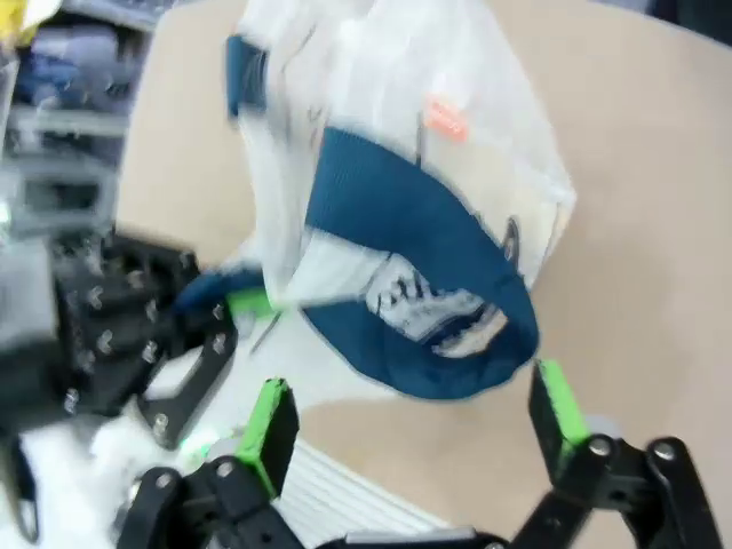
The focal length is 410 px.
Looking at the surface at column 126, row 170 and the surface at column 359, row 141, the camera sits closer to the surface at column 359, row 141.
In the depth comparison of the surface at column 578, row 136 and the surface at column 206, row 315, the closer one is the surface at column 206, row 315.
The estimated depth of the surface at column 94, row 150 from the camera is 2007 mm.
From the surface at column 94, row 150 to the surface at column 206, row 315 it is 2528 mm.
